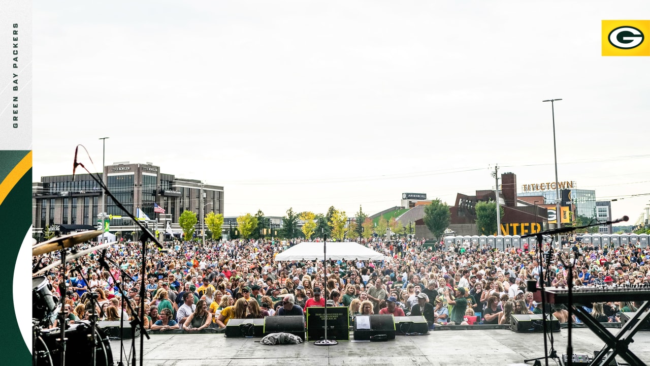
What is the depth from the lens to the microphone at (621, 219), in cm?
606.6
